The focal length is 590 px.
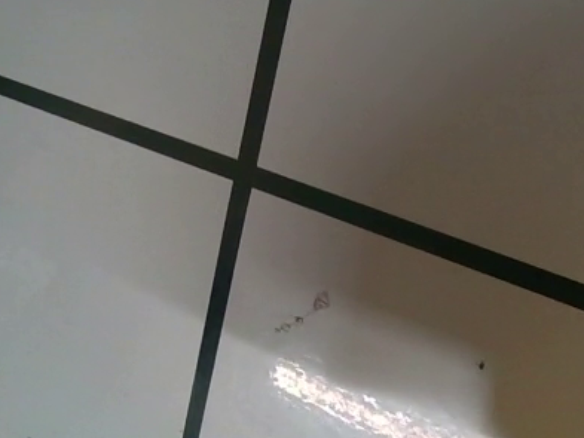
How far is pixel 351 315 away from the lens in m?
0.104

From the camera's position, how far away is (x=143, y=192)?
0.118 m

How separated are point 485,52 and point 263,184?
0.141 feet

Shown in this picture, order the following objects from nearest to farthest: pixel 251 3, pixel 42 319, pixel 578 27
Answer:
pixel 578 27 < pixel 251 3 < pixel 42 319

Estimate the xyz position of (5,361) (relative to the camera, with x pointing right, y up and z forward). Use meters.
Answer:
(-0.071, -0.036, 0.147)

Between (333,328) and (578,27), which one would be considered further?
(333,328)

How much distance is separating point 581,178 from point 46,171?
104mm

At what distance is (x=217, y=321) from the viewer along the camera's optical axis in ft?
0.384

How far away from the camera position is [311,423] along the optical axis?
4.42 inches

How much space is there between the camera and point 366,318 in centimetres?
10.3

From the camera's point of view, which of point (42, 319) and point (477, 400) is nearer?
point (477, 400)

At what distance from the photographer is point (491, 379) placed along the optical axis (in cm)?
9.5

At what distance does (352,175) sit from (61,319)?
78mm

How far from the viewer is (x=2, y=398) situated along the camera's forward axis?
150 millimetres

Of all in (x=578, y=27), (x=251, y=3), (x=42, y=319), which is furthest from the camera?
(x=42, y=319)

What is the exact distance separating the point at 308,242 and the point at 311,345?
0.78 inches

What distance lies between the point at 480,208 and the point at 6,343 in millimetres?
118

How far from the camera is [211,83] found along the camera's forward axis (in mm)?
107

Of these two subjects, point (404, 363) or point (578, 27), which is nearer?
point (578, 27)

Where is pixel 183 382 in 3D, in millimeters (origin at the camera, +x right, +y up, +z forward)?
(-23, -35, 124)

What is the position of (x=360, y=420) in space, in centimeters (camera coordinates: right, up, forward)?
(1.3, -3.8, 10.8)

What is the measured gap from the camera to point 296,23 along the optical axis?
9.9 centimetres

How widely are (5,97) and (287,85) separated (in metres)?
0.065
